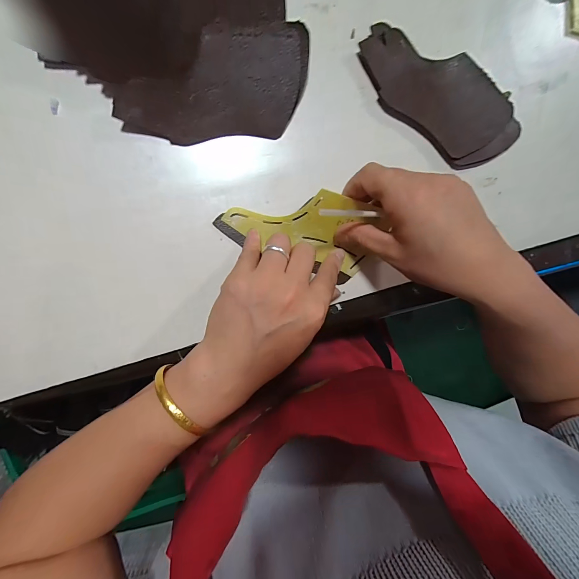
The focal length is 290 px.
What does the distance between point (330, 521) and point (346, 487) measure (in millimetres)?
21

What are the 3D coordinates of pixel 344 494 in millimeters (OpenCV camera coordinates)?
(34, 129, 180)

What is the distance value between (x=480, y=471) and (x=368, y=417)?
7.0 centimetres

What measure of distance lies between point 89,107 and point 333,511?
13.81 inches

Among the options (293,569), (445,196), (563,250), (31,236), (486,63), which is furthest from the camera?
(563,250)

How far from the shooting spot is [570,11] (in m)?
0.28

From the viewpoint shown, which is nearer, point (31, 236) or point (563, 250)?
point (31, 236)

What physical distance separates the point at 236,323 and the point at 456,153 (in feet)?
0.84

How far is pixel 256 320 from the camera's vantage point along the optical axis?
19.9cm

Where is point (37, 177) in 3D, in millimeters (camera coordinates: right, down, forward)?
(-209, -93, 237)

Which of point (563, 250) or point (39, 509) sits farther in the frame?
point (563, 250)

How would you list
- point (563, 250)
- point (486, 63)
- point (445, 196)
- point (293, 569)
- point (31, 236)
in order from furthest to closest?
point (563, 250) > point (486, 63) > point (31, 236) > point (445, 196) > point (293, 569)

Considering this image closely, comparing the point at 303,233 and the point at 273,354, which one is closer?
the point at 273,354

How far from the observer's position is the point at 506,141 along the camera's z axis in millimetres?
278

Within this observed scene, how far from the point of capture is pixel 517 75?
0.910ft

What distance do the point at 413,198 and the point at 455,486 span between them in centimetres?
17.5

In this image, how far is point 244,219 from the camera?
258 mm

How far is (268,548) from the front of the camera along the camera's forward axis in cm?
16.4

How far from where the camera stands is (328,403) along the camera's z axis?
0.21 metres

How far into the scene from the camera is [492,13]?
0.884 feet

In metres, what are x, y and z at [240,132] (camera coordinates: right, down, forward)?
(-0.043, -0.138, 0.252)

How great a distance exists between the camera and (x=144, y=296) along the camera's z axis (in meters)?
0.27

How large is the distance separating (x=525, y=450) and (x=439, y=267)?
0.479 feet
